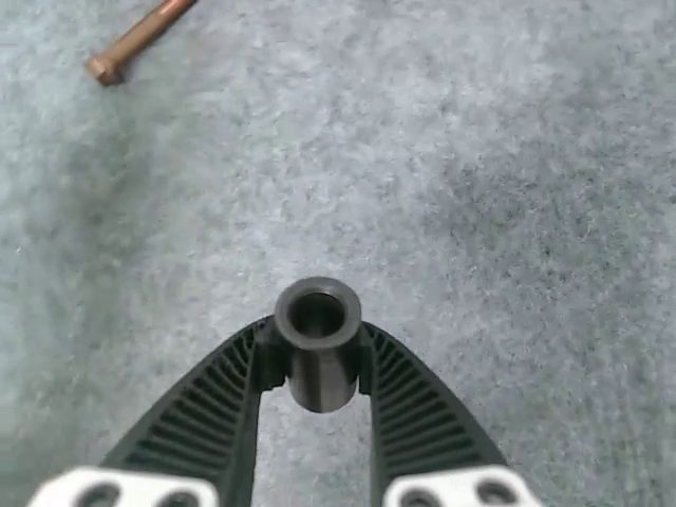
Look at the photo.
> For this image, determine the depth of the point at 236,281.
23.4 cm
> What is the depth value of the point at 191,445?
8.5 cm
> How far away from the viewer does the point at 331,166 sit?
23.3 cm
> Estimate depth: the point at 649,427.
20.1 cm
> Estimate how far from the lens the point at 41,172 is.
25.6 cm
> Quick one: the point at 455,392 or the point at 194,70, which is farther out from the camera?
The point at 194,70
> how far between the point at 194,70 and the point at 331,166
9.0 cm
> What is the true 3D distance from the point at 455,392 to the point at 41,172?
24.1 cm
